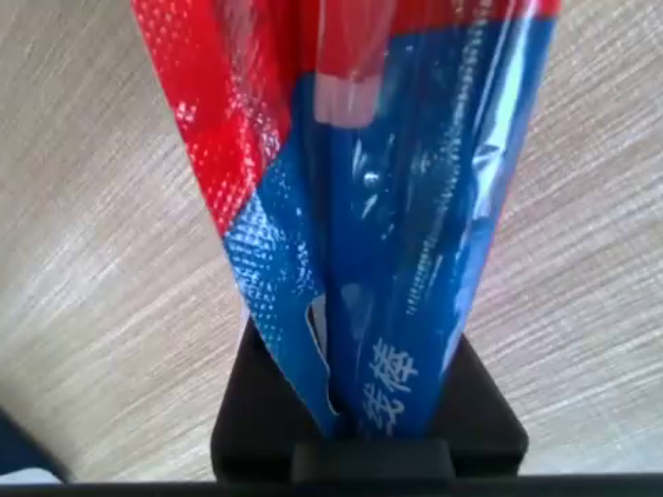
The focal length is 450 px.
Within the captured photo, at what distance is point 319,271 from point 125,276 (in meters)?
0.184

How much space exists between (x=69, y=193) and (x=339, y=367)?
0.197 meters

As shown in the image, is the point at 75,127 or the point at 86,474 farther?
the point at 86,474

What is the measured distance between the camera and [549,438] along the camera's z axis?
202 mm

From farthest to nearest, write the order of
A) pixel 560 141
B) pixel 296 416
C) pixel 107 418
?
1. pixel 107 418
2. pixel 560 141
3. pixel 296 416

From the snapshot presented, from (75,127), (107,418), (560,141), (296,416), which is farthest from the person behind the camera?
(107,418)

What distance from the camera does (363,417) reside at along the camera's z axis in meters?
0.068

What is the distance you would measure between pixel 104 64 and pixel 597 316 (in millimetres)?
225

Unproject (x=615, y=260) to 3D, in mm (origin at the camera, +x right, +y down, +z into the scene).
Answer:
(103, 4, 173)

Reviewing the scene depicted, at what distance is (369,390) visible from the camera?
67 millimetres

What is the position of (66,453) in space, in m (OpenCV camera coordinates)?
(-0.169, 0.131, 0.274)

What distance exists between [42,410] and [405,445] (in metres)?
0.289

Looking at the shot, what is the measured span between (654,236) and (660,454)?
0.096 m

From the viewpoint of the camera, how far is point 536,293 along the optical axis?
18.2 cm

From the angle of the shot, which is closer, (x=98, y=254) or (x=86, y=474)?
(x=98, y=254)

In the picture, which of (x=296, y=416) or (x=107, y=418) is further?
(x=107, y=418)

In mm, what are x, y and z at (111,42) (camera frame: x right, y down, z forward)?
(-92, -87, 182)

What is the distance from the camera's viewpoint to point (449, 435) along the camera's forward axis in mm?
68

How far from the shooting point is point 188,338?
223 millimetres

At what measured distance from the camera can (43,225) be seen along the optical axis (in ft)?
0.722

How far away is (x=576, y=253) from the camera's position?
0.174 m

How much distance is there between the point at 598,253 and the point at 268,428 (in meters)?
0.152

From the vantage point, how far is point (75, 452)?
10.70 inches
